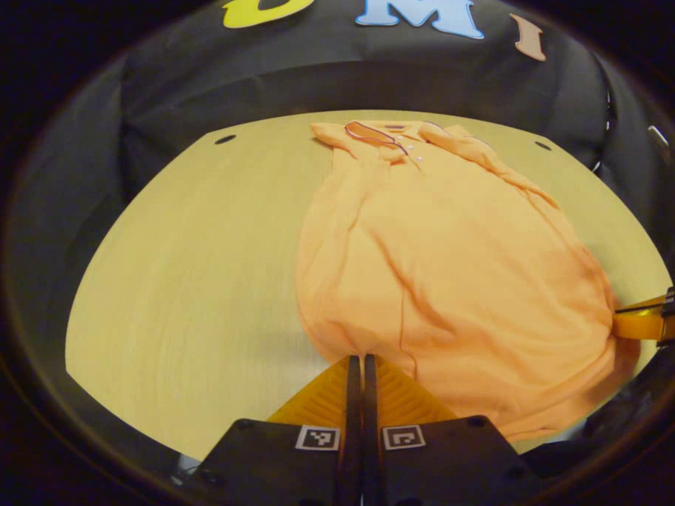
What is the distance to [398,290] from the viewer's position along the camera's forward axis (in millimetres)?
179

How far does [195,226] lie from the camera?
10.79 inches

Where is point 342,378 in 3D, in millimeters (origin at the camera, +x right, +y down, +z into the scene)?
(1, 76, 111)

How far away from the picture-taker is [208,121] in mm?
596

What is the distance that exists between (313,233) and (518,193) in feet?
0.957

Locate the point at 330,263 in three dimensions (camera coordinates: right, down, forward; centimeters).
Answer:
(-0.6, 1.0, 20.3)

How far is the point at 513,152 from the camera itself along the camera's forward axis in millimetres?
376

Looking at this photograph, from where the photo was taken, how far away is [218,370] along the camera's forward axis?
14.9 centimetres

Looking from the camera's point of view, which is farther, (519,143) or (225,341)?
(519,143)

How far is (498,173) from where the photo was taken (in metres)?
0.288

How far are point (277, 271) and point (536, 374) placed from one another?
0.799 ft

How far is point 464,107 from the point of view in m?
0.528

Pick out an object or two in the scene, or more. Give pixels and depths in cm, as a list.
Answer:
- shirt [450, 272]: 18.4 cm

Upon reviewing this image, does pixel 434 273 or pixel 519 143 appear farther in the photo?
pixel 519 143

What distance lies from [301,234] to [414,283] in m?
0.122

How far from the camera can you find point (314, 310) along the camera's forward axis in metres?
0.176

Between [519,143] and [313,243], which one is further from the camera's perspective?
[519,143]

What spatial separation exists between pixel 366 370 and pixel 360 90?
738mm
